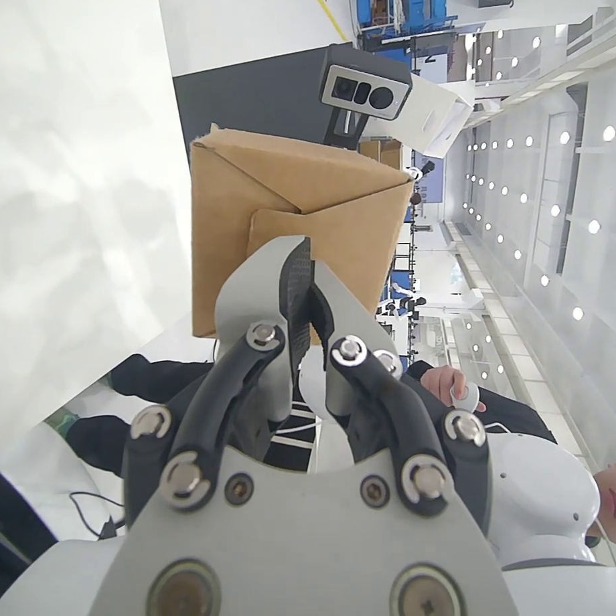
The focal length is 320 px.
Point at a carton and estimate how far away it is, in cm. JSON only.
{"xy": [291, 183], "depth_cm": 12.0}
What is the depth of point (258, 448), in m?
0.09
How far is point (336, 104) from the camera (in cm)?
24.4
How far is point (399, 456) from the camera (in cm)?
6.3
